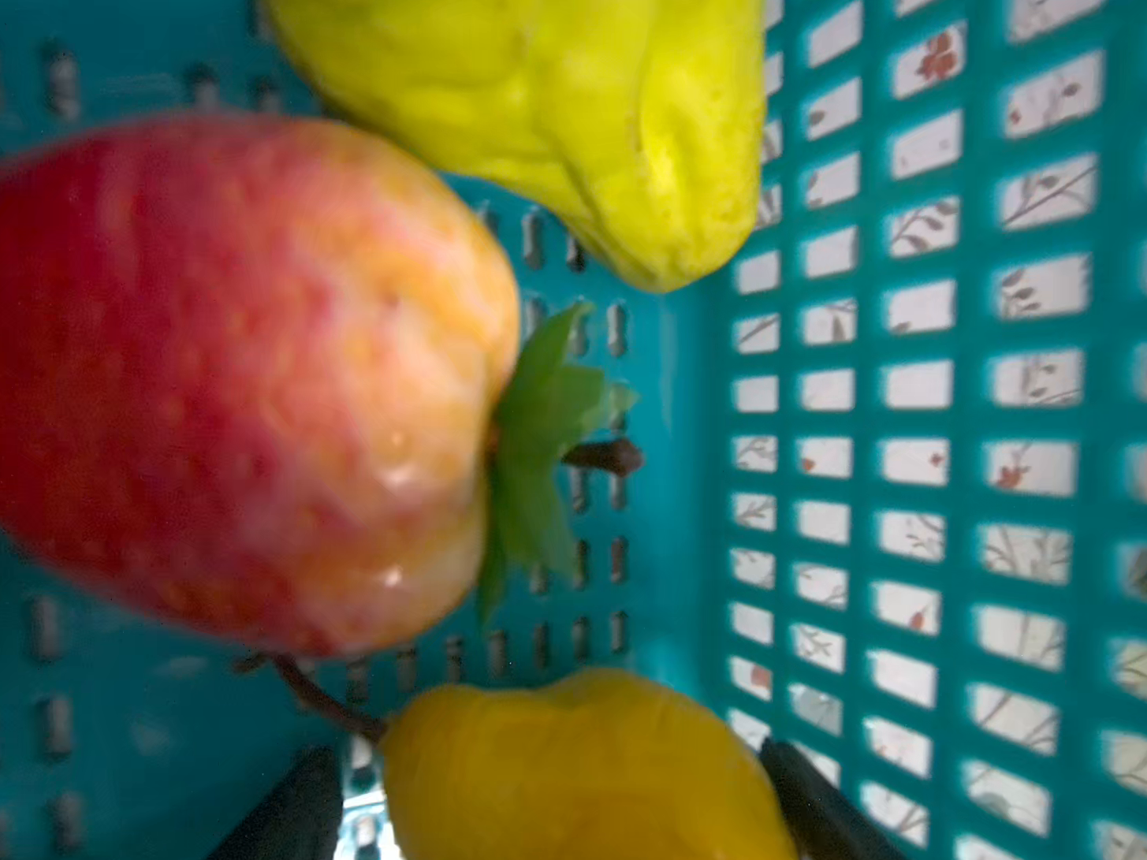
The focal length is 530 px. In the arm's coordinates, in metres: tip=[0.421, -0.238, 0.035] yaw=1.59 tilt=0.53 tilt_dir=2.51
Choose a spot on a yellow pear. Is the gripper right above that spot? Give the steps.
Yellow pear: pixel (593, 817)
Spot straight below the gripper: (515, 729)
Error right in the picture ≈ -0.004 m
Error up in the picture ≈ 0.013 m (measured parallel to the ground, though from here the point appears below the landing spot)
Picture right, in the arm's axes = (cos(yaw), sin(yaw)) = (cos(1.59), sin(1.59)) = (-0.019, 1.000)
Picture up, in the arm's axes = (-sin(yaw), cos(yaw)) = (-1.000, -0.019)
Move = error right × picture right + error up × picture up = -0.004 × (-0.019, 1.000) + 0.013 × (-1.000, -0.019) = (-0.013, -0.004) m
Target = tip + move = (0.421, -0.238) + (-0.013, -0.004) = (0.408, -0.242) m
Distance to move = √((-0.013)² + (-0.004)²) = 0.014 m
Lined up (within 0.02 m)? 0.014 < 0.02, so yes
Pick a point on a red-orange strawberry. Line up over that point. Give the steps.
Red-orange strawberry: pixel (184, 384)
Spot straight below the gripper: (515, 729)
Error right in the picture ≈ -0.044 m
Error up in the picture ≈ 0.061 m
Picture right, in the arm's axes = (cos(yaw), sin(yaw)) = (cos(1.59), sin(1.59)) = (-0.019, 1.000)
Picture up, in the arm's axes = (-sin(yaw), cos(yaw)) = (-1.000, -0.019)
Move = error right × picture right + error up × picture up = -0.044 × (-0.019, 1.000) + 0.061 × (-1.000, -0.019) = (-0.060, -0.045) m
Target = tip + move = (0.421, -0.238) + (-0.060, -0.045) = (0.361, -0.283) m
Distance to move = √((-0.060)² + (-0.045)²) = 0.075 m
Already lined up (within 0.02 m)? 0.075 ≥ 0.02, so no
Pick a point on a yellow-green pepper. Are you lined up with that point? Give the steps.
Yellow-green pepper: pixel (545, 122)
Spot straight below the gripper: (515, 729)
Error right in the picture ≈ -0.008 m (measured parallel to the ground, though from here the point appears right of the landing spot)
Error up in the picture ≈ 0.091 m
Picture right, in the arm's axes = (cos(yaw), sin(yaw)) = (cos(1.59), sin(1.59)) = (-0.019, 1.000)
Picture up, in the arm's axes = (-sin(yaw), cos(yaw)) = (-1.000, -0.019)
Move = error right × picture right + error up × picture up = -0.008 × (-0.019, 1.000) + 0.091 × (-1.000, -0.019) = (-0.091, -0.010) m
Target = tip + move = (0.421, -0.238) + (-0.091, -0.010) = (0.330, -0.248) m
Distance to move = √((-0.091)² + (-0.010)²) = 0.092 m
Lined up (within 0.02 m)? 0.092 ≥ 0.02, so no
